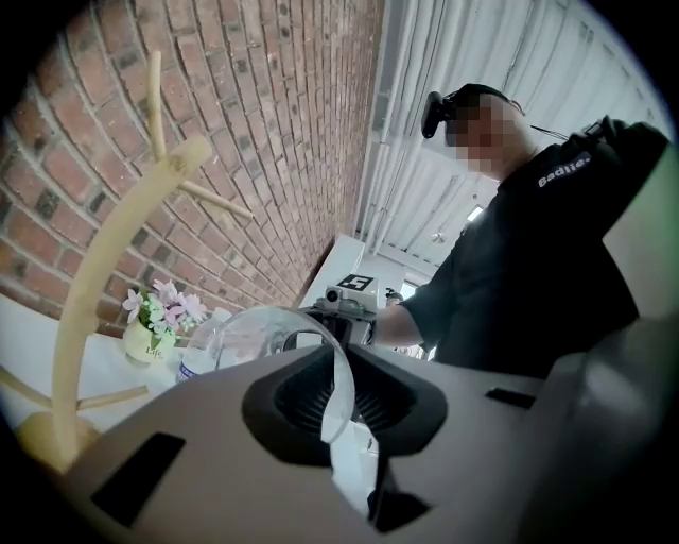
- Estimate how far from the lens the spot at <334, 268> is. No need to be exact.
- It's roughly 1.4 m from the lens.
- Estimate how far from the lens the spot at <310, 289> is. No need to be exact.
- It's roughly 1.3 m from the lens.
- Estimate how far from the lens the spot at <438, 234> is. No need to be exact.
- It's roughly 1.8 m from the lens.
- Estimate how far from the lens the spot at <378, 221> is. No need to be exact.
- It's roughly 2.2 m from the lens.
- Estimate how far from the lens the spot at <415, 158> is. No need to be exact.
- It's roughly 1.2 m from the lens.
